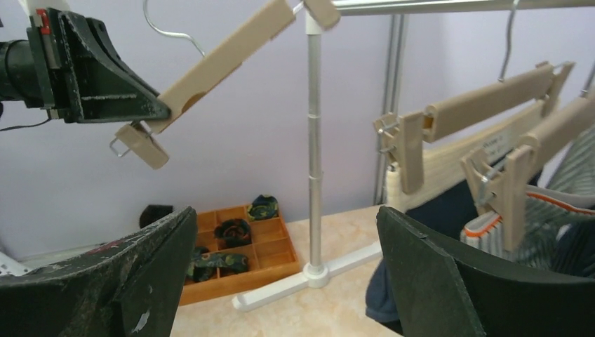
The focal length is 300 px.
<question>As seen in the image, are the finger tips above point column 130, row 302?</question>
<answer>Yes</answer>
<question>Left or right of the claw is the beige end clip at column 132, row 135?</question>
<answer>Left</answer>
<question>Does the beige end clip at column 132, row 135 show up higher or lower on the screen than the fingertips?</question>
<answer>Higher</answer>
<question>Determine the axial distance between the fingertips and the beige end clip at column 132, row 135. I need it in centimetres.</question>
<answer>15.1 cm</answer>
